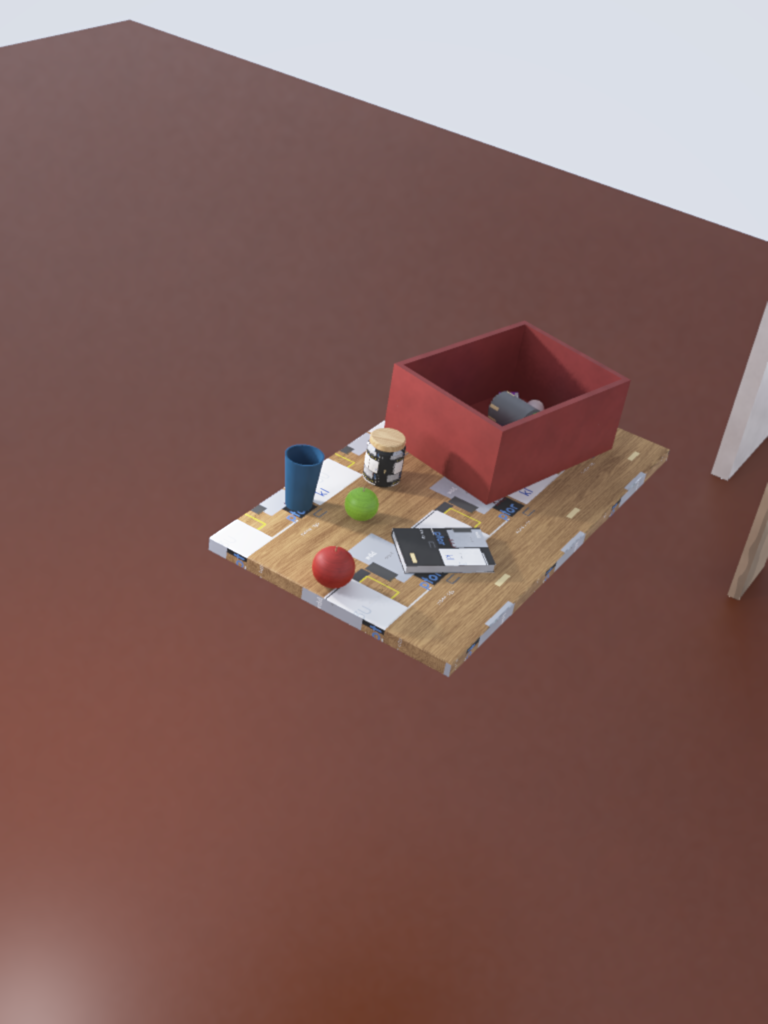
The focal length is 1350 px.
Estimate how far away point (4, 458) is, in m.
4.078
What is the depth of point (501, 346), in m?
2.930
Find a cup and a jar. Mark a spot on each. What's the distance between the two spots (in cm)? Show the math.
Cup: pixel (302, 476), depth ≈ 248.5 cm
Jar: pixel (384, 457), depth ≈ 260.2 cm
Gap in the image plane ≈ 15.6 cm
Depth gap = 260.2 - 248.5 = 11.7 cm
Total distance = √(gap in the image plane² + depth gap²) = √(15.6² + 11.7²) = 19.5 cm
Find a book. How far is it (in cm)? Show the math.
Location: (442, 550)
Edge pixels: (396, 551), (489, 551)
Span in pixels = 489 - 396 = 93 px
True span ≈ 17.6 cm
Depth = focal length · true span / span in pixels = 1350 · 17.6 / 93 = 255.5 cm
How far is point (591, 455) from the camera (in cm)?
284.7
